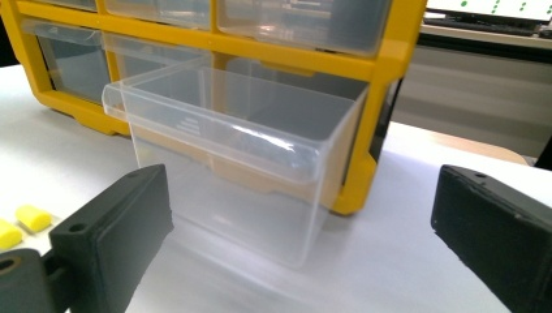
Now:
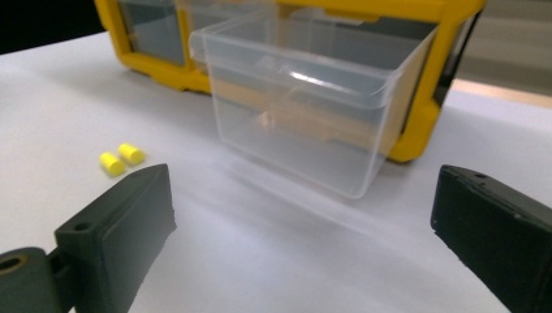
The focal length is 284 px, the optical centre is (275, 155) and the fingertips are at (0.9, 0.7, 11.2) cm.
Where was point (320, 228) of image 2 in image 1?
[259, 301]
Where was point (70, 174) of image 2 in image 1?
out of view
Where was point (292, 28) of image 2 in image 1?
[229, 77]
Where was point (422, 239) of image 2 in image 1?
[370, 304]
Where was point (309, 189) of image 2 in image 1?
[247, 251]
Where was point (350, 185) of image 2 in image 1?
[290, 252]
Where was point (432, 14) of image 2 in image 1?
[363, 75]
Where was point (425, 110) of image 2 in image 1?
[363, 164]
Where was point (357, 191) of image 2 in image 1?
[296, 259]
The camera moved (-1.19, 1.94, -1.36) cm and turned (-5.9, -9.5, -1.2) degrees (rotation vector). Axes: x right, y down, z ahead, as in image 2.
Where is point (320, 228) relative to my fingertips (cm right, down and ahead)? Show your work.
Same point in image 1: (259, 301)
Lens distortion: small
Without the rotation = (259, 301) rotated by (5.9, 9.5, 1.2) degrees = (303, 266)
Shift in y = 266 - 228 = 38 px
Pixels from centre = 266 - 155 = 111 px
Depth = (focal length * move down - pixels from centre * move ahead) / shift = (284 * 1.94 - 111 * (-1.36)) / 38 = (550.96 - (-150.96)) / 38 = 701.92 / 38 = 18.5 cm
Right of the camera = (x - centre x) * depth / focal length = (320 - 275) * 18.5 / 284 = 2.9 cm
Down from the camera = (y - centre y) * depth / focal length = (228 - 155) * 18.5 / 284 = 4.8 cm
Offset = (right, down, depth) - fingertips = (2.9, 4.8, 18.5) - (0.9, 0.7, 11.2) = (2.0, 4.1, 7.3) cm
Would closing now pinch that exact spot? no
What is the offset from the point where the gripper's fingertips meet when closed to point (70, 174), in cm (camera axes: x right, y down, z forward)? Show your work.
Same point in image 1: out of view, so can't triangulate
Estimated depth ~ 21.9 cm
Right of the camera ~ -16.0 cm
Down from the camera ~ 1.4 cm
Offset = (right, down, depth) - fingertips = (-16.0, 1.4, 21.9) - (0.9, 0.7, 11.2) = (-16.9, 0.7, 10.7) cm
Would closing now pinch that exact spot? no
